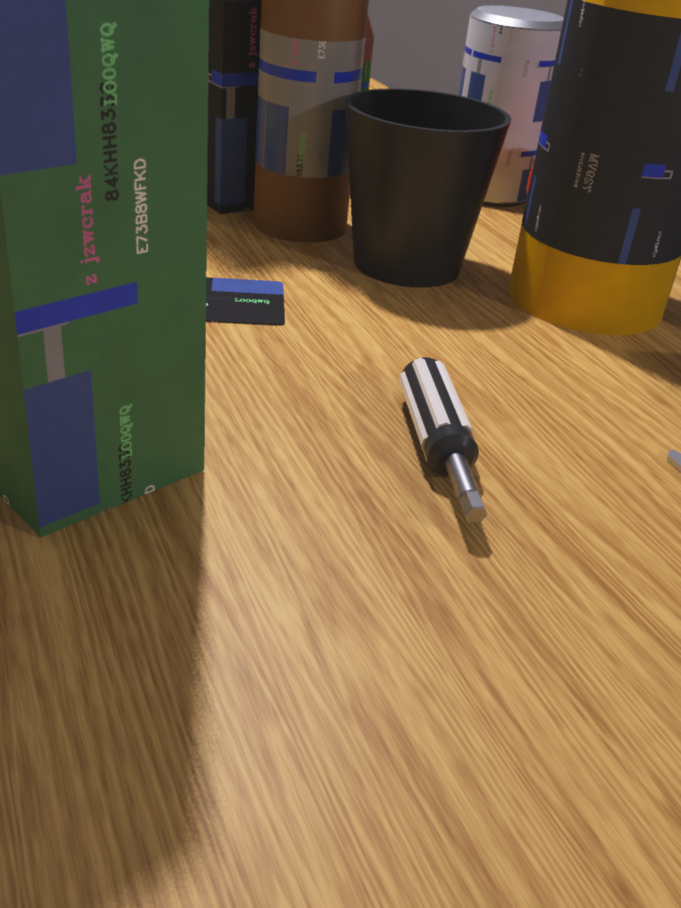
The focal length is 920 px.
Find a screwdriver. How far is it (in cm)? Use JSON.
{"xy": [443, 430], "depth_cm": 35.8}
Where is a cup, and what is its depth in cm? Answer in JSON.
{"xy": [418, 180], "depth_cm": 48.0}
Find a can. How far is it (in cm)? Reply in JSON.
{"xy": [512, 84], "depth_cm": 60.7}
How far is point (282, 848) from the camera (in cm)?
22.7
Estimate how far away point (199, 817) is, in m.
0.232
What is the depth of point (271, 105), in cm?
52.8
